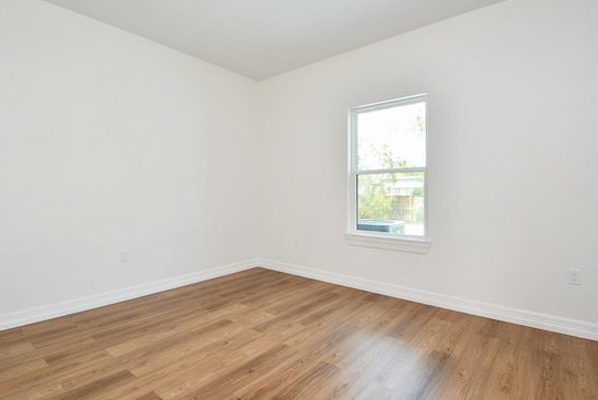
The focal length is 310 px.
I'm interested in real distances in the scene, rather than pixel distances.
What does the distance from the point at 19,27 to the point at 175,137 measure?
5.42ft

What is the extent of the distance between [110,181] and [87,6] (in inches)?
65.2

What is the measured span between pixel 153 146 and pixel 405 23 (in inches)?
119

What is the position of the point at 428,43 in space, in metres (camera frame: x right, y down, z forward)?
(1.32, -1.61, 3.17)

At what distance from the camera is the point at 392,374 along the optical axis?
2.02m

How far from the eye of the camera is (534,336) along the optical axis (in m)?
2.55

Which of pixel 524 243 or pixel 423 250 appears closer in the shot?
pixel 524 243

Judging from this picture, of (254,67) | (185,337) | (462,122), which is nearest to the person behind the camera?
(185,337)

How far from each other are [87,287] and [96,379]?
1.42m

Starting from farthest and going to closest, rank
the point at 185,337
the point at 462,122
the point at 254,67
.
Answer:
the point at 254,67
the point at 462,122
the point at 185,337

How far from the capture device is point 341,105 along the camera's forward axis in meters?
3.88

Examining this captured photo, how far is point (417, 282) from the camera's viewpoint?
3315 mm

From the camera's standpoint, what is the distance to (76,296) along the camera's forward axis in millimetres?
2936

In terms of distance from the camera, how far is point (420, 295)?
10.8 ft

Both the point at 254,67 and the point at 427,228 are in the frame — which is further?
the point at 254,67

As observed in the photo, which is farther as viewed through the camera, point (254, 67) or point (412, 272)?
point (254, 67)

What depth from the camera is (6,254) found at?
100 inches

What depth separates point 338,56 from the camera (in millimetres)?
3852

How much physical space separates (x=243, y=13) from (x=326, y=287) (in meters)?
3.10

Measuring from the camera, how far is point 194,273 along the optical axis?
3.92m

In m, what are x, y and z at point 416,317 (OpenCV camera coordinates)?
(1.06, 1.06, 2.90)

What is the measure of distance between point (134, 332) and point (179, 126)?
2.33 m

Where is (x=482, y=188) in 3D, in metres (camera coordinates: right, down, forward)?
(1.70, -0.11, 2.94)
